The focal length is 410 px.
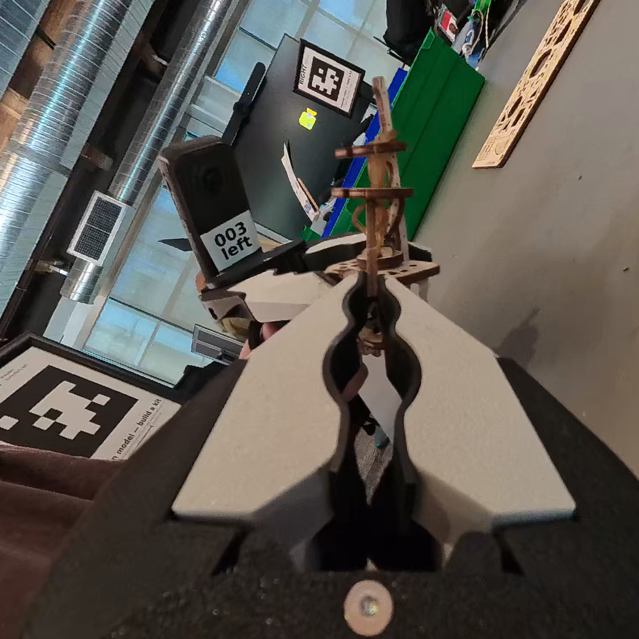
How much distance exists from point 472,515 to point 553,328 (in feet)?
0.482

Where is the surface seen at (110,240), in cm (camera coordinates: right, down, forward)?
(-202.6, -78.9, 452.9)

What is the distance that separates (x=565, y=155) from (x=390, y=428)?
228mm

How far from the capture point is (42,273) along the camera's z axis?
4627mm

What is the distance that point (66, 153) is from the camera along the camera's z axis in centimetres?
345.2

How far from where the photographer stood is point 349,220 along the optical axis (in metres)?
0.694

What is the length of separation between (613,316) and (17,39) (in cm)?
355.9

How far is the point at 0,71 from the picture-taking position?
8.948ft

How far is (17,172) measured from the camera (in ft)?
10.584

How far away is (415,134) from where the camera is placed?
554 millimetres

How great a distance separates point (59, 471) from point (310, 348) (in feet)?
1.186

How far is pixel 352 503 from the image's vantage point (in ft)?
0.786

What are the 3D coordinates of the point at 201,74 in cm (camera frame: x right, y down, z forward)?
(-120.1, -265.3, 474.6)

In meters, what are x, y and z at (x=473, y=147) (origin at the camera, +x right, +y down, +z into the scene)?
(0.188, -0.204, 0.471)

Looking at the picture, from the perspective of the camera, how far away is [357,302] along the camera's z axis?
122 millimetres

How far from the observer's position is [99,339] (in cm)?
544.2
